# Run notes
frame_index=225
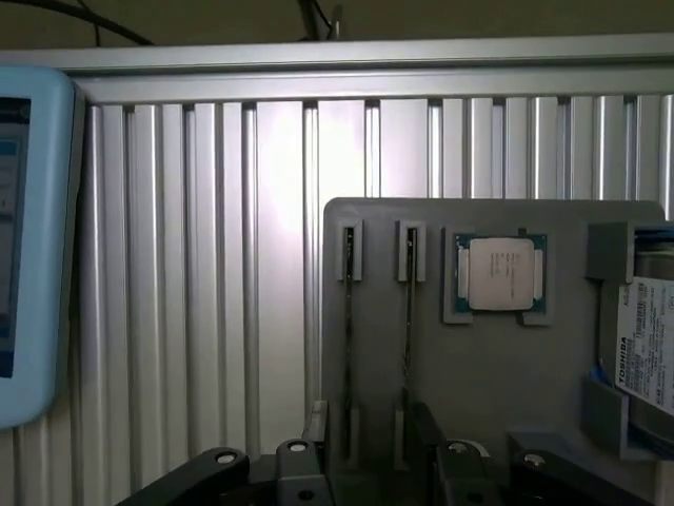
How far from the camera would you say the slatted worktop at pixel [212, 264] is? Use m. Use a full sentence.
The slatted worktop at pixel [212, 264] is at a depth of 0.270 meters.
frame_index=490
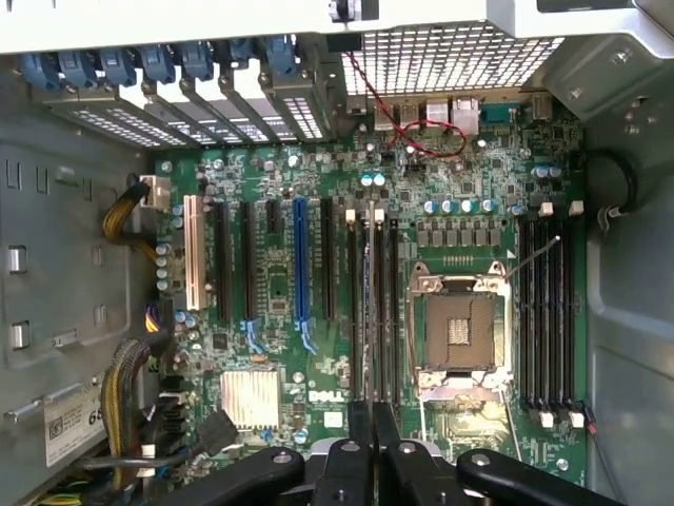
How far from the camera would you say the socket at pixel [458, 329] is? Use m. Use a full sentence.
The range from the camera to the socket at pixel [458, 329] is 0.307 meters.
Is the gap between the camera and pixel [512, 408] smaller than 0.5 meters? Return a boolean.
true
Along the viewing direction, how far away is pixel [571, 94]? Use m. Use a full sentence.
In this image, the depth of pixel [571, 94] is roughly 0.232 meters.
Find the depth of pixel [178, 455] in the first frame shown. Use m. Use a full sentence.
The camera sees pixel [178, 455] in the first frame shown at a depth of 0.273 meters.
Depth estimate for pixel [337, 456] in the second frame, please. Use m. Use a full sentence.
The camera sees pixel [337, 456] in the second frame at a depth of 0.096 meters.
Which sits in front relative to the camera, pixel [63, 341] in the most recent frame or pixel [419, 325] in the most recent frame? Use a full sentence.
Looking at pixel [63, 341] in the most recent frame and pixel [419, 325] in the most recent frame, the camera sits closer to pixel [63, 341] in the most recent frame.
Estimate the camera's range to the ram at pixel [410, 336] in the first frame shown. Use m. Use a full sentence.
The range from the camera to the ram at pixel [410, 336] in the first frame shown is 0.255 meters.
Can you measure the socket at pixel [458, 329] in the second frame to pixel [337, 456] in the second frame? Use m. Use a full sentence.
Measured point to point, the socket at pixel [458, 329] in the second frame and pixel [337, 456] in the second frame are 0.230 meters apart.
